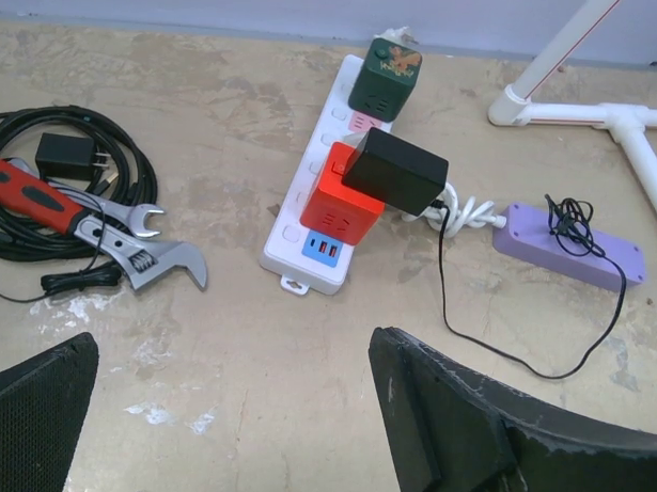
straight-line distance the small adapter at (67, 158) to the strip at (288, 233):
21.4 cm
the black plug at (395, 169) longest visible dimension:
7.4 cm
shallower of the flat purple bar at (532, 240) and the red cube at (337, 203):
the red cube
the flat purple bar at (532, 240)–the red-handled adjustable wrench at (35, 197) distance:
48.6 cm
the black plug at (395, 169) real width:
5.1 cm
